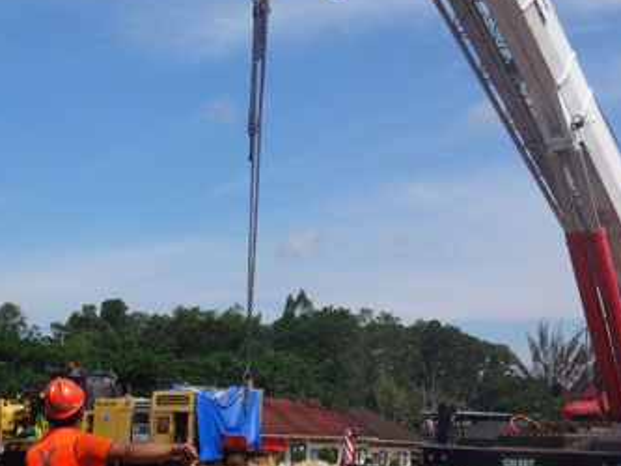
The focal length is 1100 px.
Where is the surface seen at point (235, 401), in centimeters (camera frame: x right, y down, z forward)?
(-150, 341, 2243)

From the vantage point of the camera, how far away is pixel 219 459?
22104 mm

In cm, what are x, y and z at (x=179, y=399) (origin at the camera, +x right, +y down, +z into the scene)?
(-261, 334, 2230)

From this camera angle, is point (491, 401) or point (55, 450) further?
point (491, 401)

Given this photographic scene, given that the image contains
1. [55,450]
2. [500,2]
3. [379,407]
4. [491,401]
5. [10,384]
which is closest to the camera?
[55,450]

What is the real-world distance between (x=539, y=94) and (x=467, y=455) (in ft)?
15.9

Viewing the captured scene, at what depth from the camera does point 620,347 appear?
47.7 ft

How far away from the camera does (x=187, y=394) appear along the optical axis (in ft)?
72.9

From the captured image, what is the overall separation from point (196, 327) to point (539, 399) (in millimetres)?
57410

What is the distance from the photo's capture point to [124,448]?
5344mm

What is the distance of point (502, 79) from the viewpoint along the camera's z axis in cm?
1468

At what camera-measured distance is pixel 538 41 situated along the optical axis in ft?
46.6

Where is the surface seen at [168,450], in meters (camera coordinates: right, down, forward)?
(-0.65, 1.01, 5.16)

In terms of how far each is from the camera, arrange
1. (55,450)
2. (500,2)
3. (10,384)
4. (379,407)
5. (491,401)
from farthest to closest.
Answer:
(379,407), (491,401), (10,384), (500,2), (55,450)

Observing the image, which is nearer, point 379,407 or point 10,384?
point 10,384

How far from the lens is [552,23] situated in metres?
14.5

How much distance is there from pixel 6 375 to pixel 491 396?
3412 centimetres

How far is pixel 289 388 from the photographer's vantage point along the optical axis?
61.8 metres

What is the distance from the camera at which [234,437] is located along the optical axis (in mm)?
22073

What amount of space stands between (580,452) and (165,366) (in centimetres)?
4123

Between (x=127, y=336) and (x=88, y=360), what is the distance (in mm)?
20152

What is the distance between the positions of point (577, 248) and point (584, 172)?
1.03 m

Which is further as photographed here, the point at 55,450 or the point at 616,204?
the point at 616,204
